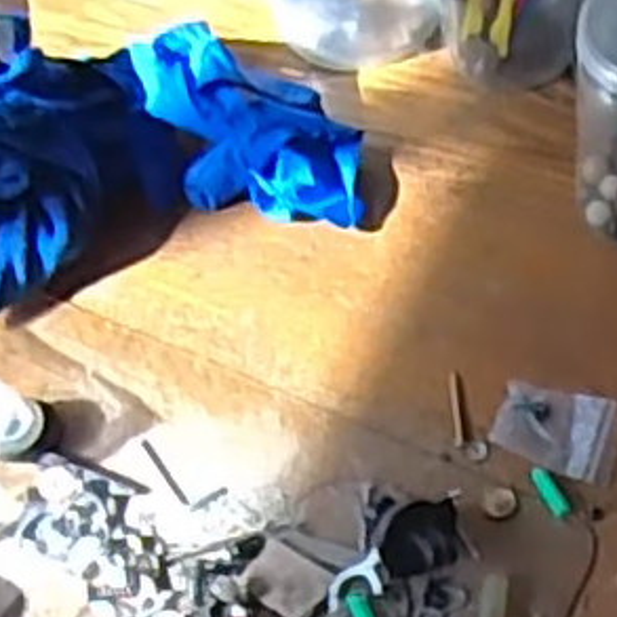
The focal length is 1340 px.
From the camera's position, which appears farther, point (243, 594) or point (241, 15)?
point (241, 15)

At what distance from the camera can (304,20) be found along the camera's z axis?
0.712m

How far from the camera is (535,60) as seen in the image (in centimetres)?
69.7

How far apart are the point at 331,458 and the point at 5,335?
6.91 inches

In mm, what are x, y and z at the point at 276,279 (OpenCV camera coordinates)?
(-15, -14, 659)

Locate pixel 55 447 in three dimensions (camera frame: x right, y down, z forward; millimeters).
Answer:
(-114, 63, 619)

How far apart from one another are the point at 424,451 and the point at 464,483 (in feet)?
0.079

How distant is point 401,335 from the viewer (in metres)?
0.630

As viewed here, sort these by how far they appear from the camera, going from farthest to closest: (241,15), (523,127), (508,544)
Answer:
1. (241,15)
2. (523,127)
3. (508,544)

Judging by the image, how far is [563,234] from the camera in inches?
25.33

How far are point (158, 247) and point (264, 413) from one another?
115 mm

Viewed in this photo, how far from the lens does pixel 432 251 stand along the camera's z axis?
0.654 m

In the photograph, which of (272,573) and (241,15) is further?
(241,15)

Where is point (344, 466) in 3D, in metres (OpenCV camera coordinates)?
(0.016, 0.070, 0.595)

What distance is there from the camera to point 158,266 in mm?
675

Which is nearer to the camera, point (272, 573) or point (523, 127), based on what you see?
point (272, 573)

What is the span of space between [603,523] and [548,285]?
4.90 inches

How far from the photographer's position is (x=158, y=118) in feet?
2.255

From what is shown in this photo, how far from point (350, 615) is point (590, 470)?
4.80 inches

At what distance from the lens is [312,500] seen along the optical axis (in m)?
0.588

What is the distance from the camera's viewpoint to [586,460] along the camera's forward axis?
57.6 cm

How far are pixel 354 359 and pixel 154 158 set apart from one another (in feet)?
0.503

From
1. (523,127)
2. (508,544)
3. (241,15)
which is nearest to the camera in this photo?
(508,544)
